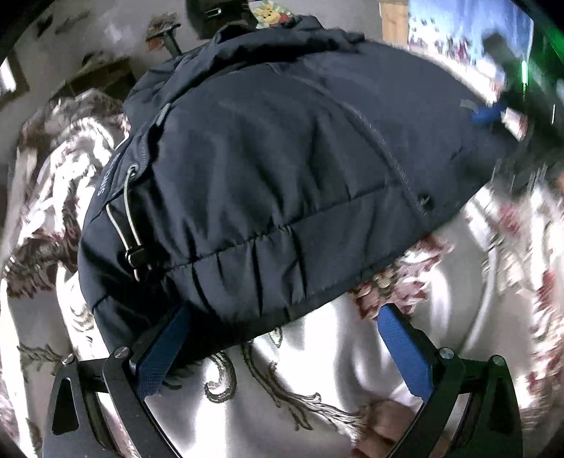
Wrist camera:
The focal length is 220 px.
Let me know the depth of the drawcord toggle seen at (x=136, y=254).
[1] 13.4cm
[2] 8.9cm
[2] 8.9cm

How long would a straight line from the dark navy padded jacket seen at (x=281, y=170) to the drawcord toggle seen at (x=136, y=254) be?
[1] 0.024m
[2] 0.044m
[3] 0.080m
[3] 0.080m

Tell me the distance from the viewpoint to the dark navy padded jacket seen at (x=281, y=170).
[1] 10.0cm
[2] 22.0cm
[1] 10.0cm

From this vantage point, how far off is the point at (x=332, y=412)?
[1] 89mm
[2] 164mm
[1] 89mm

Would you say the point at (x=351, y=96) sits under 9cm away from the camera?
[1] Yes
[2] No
[2] No

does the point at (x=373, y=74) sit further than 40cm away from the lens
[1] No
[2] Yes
[1] No

